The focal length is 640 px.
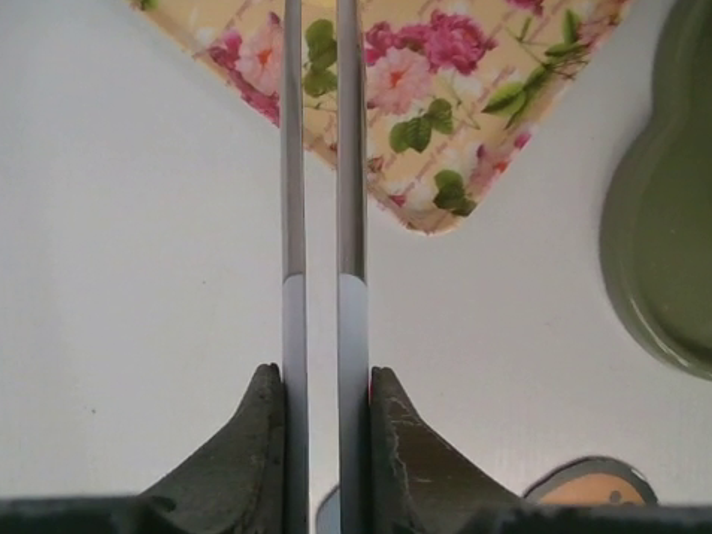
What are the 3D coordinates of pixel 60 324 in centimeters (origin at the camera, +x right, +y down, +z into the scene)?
(-15.0, 2.9, 32.0)

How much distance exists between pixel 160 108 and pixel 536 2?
0.649 ft

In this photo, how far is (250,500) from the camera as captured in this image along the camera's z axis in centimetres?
7.2

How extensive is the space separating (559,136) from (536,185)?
0.03m

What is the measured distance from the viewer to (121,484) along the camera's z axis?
32.9cm

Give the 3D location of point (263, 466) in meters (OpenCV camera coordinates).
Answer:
(-0.013, 0.027, 0.086)

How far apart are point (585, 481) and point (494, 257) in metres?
0.14

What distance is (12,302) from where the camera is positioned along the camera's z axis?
0.32 metres

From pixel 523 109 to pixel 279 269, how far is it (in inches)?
5.94

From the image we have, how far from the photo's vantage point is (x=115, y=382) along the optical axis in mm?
326

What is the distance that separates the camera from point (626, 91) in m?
0.35

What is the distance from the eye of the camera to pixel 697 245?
14.09 inches

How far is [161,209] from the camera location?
32.3 centimetres

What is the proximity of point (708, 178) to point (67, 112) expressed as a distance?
336 millimetres

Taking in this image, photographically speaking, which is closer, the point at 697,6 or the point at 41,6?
the point at 41,6

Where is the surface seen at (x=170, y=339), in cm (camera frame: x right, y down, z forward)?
(-9.6, 3.8, 32.8)

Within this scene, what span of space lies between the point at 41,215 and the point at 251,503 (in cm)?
28.8

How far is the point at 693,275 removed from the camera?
0.36 meters

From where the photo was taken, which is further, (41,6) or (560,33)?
(560,33)

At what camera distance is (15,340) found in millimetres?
318

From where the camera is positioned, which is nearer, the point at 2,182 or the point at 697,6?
the point at 2,182
